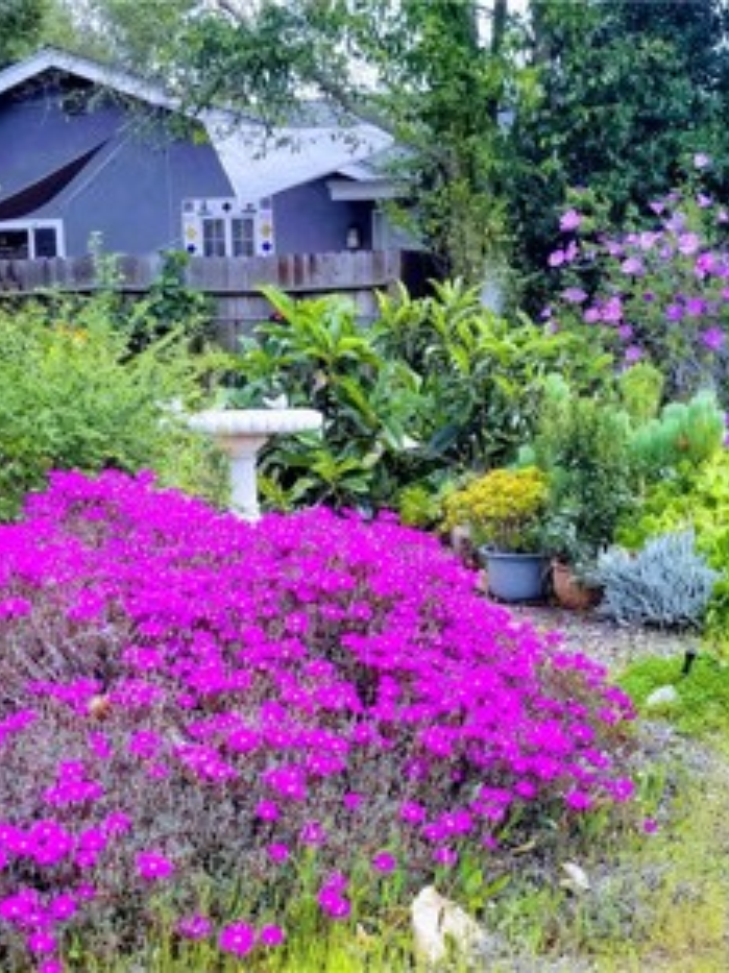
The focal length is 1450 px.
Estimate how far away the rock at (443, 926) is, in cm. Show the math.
Edges: (430, 885), (430, 966)
True size ≈ 16.0 cm
Size in pixels = 966 − 885 = 81 px
Depth = focal length × true size ÷ size in pixels = 1450 × 16.0 ÷ 81 = 286.4 cm
